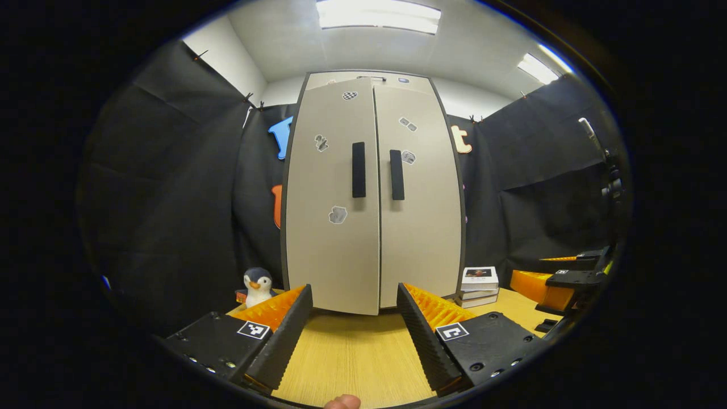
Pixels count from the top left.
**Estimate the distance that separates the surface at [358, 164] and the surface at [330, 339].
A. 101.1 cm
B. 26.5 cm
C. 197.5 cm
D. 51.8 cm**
D. 51.8 cm

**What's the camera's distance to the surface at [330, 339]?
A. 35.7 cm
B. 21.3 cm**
A. 35.7 cm

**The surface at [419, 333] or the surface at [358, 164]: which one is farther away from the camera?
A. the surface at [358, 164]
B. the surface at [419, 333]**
A. the surface at [358, 164]

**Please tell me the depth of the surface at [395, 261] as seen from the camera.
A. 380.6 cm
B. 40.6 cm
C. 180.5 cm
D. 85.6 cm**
B. 40.6 cm

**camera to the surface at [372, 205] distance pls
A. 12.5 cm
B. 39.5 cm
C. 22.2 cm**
B. 39.5 cm

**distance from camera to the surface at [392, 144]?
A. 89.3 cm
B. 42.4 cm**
B. 42.4 cm

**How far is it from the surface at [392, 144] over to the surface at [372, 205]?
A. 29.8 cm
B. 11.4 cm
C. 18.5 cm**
C. 18.5 cm

